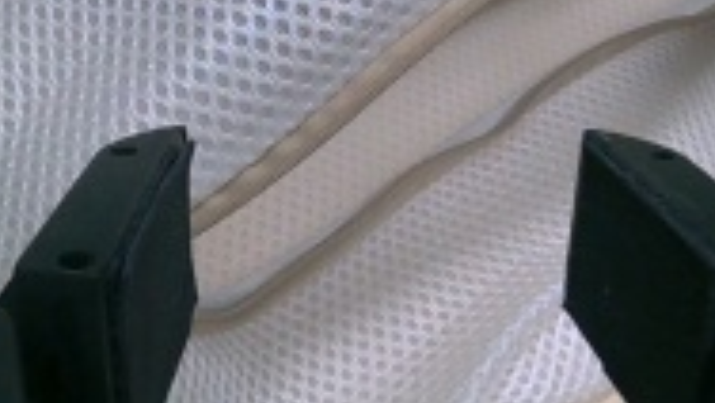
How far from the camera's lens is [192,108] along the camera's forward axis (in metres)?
0.167

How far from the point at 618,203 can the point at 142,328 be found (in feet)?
0.181

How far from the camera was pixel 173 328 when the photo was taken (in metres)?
0.097

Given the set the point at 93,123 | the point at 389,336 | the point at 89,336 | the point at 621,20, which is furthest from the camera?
the point at 621,20

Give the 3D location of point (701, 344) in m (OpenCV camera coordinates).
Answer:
(0.033, 0.014, 0.080)

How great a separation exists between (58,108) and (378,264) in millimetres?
89

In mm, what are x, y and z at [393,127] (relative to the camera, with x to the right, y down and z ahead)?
(10, -21, 240)

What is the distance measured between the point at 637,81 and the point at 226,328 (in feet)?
0.483

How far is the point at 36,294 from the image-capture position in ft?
0.248

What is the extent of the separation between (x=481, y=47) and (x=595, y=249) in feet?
0.537

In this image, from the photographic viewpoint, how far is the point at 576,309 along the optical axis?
112mm

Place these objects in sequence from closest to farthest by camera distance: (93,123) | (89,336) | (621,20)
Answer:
(89,336) → (93,123) → (621,20)

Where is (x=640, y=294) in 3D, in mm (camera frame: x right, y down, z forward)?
(31, 10, 92)

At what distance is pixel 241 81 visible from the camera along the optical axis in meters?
0.167

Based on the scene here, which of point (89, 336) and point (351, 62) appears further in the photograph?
point (351, 62)

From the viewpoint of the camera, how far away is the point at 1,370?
0.219 ft

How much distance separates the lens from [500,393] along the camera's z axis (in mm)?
205

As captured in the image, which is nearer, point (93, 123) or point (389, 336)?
point (93, 123)

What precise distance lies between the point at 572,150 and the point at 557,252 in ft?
0.112

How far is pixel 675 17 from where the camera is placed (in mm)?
268

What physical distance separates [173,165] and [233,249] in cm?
11.4

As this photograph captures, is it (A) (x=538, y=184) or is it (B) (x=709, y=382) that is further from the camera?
(A) (x=538, y=184)

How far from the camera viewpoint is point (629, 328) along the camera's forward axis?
0.311ft
